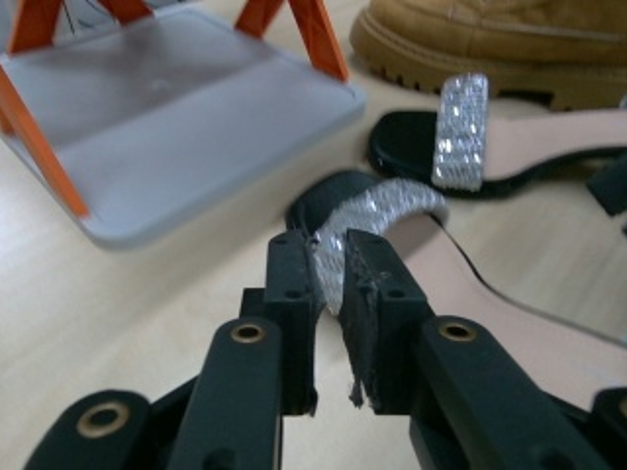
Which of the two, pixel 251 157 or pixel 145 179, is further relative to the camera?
pixel 251 157

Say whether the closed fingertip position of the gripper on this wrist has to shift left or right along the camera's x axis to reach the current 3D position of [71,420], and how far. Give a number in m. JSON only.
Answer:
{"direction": "left", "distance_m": 0.035}

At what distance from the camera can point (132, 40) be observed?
1.275 ft

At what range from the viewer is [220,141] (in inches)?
11.76

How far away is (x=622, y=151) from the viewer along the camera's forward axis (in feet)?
0.930

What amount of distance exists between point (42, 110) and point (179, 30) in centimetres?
16.9

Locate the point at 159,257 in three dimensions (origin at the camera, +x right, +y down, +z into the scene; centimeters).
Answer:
(-8.8, 1.3, 23.9)

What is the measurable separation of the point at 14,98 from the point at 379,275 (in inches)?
9.08

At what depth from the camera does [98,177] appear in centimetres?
26.2

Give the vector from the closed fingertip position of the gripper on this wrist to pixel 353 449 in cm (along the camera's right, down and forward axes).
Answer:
(1.3, 8.4, 6.7)

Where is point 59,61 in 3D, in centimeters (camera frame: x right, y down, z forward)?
(-21.8, -14.9, 35.2)

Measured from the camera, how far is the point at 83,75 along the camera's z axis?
0.342 m

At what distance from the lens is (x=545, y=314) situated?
9.30 inches

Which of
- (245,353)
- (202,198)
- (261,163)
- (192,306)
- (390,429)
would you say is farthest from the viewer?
(261,163)

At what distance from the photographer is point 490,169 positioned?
0.296 meters

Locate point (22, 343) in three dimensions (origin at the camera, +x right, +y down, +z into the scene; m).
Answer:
(-0.140, 0.052, 0.196)

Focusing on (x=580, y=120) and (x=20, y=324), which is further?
(x=580, y=120)

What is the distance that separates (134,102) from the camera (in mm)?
322

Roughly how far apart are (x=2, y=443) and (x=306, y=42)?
34.5cm

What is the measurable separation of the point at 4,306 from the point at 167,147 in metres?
0.138

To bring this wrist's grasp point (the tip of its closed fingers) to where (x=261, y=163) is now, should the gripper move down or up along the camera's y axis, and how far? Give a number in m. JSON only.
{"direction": "up", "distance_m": 0.056}

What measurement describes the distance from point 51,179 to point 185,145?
9.0 cm

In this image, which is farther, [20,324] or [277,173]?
[277,173]

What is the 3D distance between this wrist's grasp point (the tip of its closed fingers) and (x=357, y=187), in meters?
0.159

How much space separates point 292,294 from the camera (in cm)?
7.8

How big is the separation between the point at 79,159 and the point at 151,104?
0.077 metres

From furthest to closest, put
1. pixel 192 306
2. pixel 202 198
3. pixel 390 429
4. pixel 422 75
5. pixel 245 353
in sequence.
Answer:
pixel 422 75 → pixel 202 198 → pixel 192 306 → pixel 390 429 → pixel 245 353
